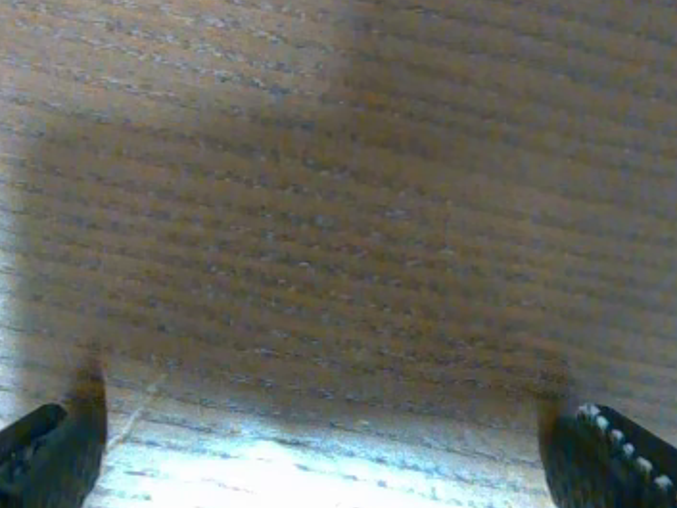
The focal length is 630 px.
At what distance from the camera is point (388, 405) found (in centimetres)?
9.8

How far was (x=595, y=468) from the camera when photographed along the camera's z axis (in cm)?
9.0

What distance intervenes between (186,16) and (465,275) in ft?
0.18

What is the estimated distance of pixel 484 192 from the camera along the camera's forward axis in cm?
9.2

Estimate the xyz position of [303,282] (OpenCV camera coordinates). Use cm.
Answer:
(-0.5, 0.4, 9.4)

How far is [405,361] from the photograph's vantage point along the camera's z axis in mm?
97

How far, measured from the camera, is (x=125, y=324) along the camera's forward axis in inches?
3.70

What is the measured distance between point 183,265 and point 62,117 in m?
0.03

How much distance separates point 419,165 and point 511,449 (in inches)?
1.88

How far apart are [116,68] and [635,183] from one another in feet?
0.26

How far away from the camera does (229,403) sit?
9.7cm

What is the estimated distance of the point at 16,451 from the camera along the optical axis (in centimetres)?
7.9

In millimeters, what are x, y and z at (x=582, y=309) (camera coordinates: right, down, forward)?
(37, 8, 97)

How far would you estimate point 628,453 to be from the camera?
0.08 meters

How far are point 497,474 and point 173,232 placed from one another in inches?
2.51

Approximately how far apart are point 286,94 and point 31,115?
0.04 metres

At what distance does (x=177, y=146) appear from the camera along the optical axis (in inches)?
3.50

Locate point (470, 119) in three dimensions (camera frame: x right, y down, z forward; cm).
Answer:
(1.9, -2.0, 9.0)
